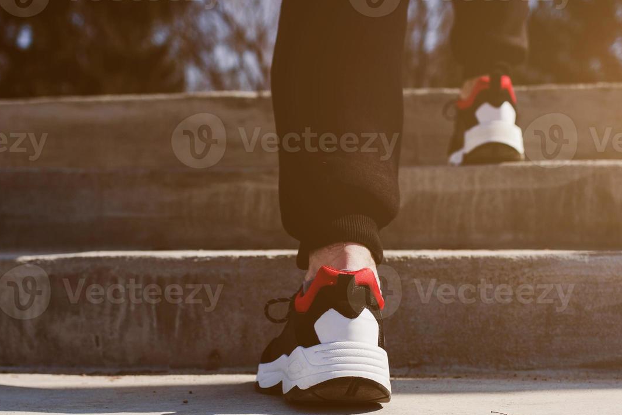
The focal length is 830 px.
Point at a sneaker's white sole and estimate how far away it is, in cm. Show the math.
Pixel: (326, 366)
Edges: (256, 373), (388, 359)
Span in the image = √((388 - 256)² + (373 - 359)²) = 133 px
Real span ≈ 12.2 cm
Distance from the camera = focal length · real span / span in the image = 830 · 12.2 / 133 = 76.1 cm
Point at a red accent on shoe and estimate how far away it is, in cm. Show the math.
Pixel: (332, 280)
Edges: (297, 294), (377, 280)
Span in the image = √((377 - 297)² + (294 - 280)²) = 81 px
Real span ≈ 7.7 cm
Distance from the camera = focal length · real span / span in the image = 830 · 7.7 / 81 = 78.9 cm
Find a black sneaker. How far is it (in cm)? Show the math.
Pixel: (329, 343)
Edges: (297, 401), (370, 268)
Span in the image = √((370 - 297)² + (401 - 268)²) = 152 px
Real span ≈ 14.1 cm
Distance from the camera = focal length · real span / span in the image = 830 · 14.1 / 152 = 77.0 cm
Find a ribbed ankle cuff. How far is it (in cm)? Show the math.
Pixel: (343, 235)
Edges: (300, 244), (380, 230)
Span in the image = √((380 - 300)² + (244 - 230)²) = 81 px
Real span ≈ 7.8 cm
Distance from the camera = focal length · real span / span in the image = 830 · 7.8 / 81 = 79.9 cm
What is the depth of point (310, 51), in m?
0.815
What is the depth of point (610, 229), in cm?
116.6
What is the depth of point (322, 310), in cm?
78.4
